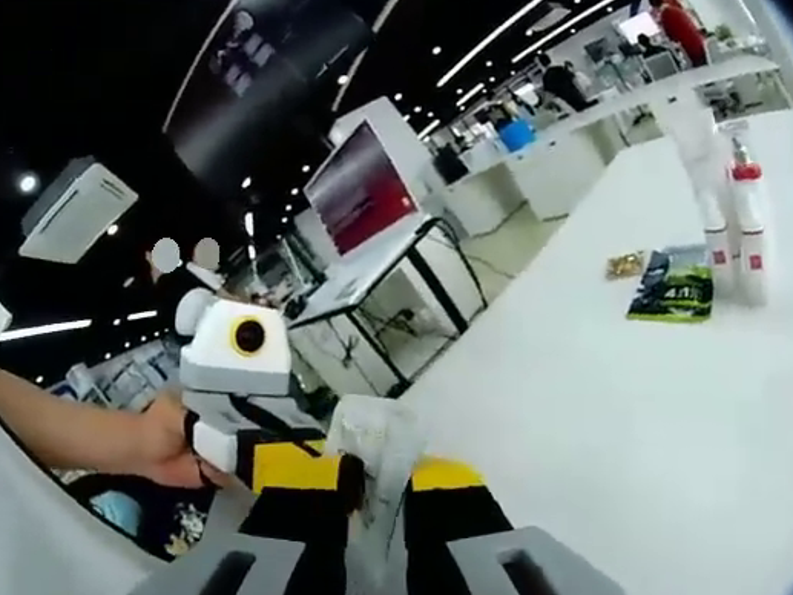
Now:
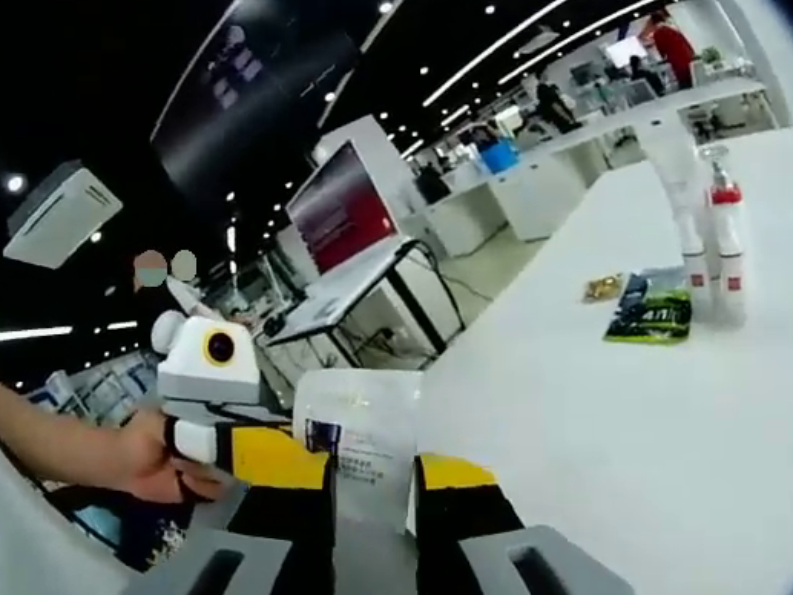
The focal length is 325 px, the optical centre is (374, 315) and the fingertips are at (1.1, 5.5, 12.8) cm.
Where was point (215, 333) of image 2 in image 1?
[244, 321]
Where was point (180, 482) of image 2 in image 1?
[200, 470]
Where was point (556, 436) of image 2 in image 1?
[578, 416]
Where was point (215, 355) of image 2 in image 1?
[243, 344]
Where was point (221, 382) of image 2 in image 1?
[248, 373]
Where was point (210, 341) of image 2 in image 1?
[238, 329]
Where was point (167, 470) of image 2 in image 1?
[188, 456]
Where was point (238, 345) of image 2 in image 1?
[269, 333]
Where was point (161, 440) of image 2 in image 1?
[181, 431]
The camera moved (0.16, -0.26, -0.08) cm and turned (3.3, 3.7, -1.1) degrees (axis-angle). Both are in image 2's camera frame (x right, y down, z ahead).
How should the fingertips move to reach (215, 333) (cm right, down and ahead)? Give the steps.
Match in image 1: (244, 321)
Lens distortion: small
With the camera's turn undone = (244, 321) rotated by (-3.3, -3.7, 1.1) degrees = (218, 337)
Parallax in y = 337 - 333 = 4 px, too small to triangulate
Depth by eye ≈ 22.0 cm
Right of the camera ≈ -11.7 cm
Down from the camera ≈ 1.4 cm
From the fingertips = (right, down, depth) - fingertips = (-11.7, 1.4, 22.0) - (1.1, 5.5, 12.8) = (-12.8, -4.1, 9.2) cm
Between the fingers? no
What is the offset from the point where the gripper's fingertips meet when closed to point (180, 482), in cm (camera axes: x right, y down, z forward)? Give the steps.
Match in image 1: (200, 470)
Lens distortion: too large to triangulate
Depth by eye ≈ 20.1 cm
Right of the camera ≈ -15.6 cm
Down from the camera ≈ 13.4 cm
From the fingertips = (right, down, depth) - fingertips = (-15.6, 13.4, 20.1) - (1.1, 5.5, 12.8) = (-16.7, 7.9, 7.3) cm
Between the fingers? no
